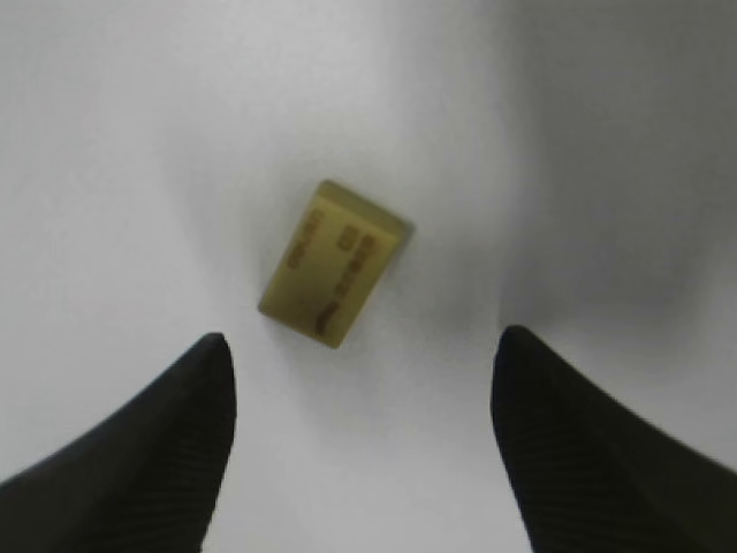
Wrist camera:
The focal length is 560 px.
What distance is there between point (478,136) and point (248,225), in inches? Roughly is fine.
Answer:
Close to 2 inches.
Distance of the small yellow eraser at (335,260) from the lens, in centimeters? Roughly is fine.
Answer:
Depth: 12 centimeters.
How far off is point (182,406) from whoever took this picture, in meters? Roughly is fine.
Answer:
Maybe 0.09 meters.
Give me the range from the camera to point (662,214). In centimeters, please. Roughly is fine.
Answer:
Looks like 11 centimeters.
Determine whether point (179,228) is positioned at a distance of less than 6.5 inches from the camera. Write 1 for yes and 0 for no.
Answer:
1
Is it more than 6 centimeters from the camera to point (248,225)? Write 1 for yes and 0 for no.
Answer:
1
